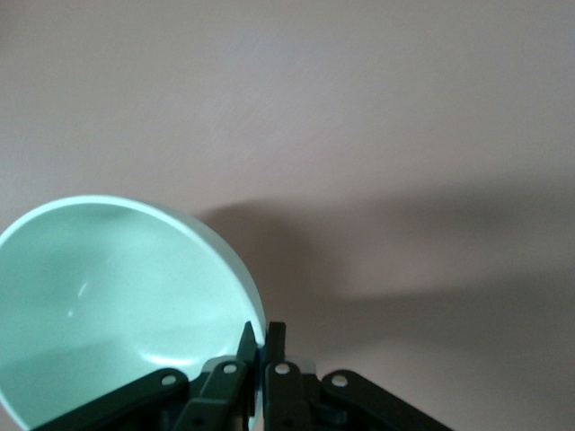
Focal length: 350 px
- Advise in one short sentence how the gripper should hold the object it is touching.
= Keep a steady, gentle pinch on the rim so it doesn't slip or tilt.
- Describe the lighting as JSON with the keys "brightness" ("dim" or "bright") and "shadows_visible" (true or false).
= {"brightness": "dim", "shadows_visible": true}
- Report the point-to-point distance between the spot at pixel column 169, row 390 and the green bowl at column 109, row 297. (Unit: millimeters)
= 108
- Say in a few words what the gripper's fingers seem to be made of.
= Black plastic or metal, with metal screws
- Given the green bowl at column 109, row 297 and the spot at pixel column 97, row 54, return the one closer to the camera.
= green bowl at column 109, row 297
